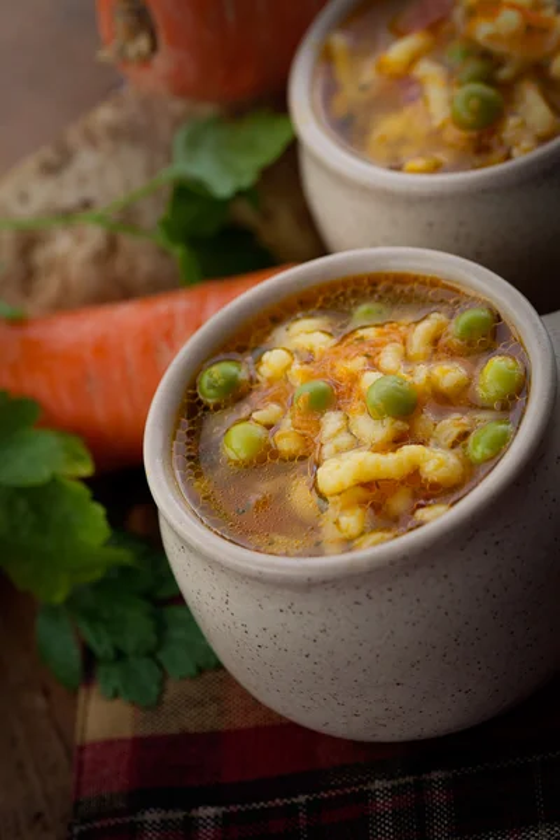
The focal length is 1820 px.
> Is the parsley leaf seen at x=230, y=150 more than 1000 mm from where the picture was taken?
No.
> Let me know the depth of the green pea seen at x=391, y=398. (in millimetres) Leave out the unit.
351
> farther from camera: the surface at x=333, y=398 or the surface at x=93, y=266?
surface at x=93, y=266
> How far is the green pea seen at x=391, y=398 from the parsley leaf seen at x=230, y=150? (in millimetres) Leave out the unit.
167
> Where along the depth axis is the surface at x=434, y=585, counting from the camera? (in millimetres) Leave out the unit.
335
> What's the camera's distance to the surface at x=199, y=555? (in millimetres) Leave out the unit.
348
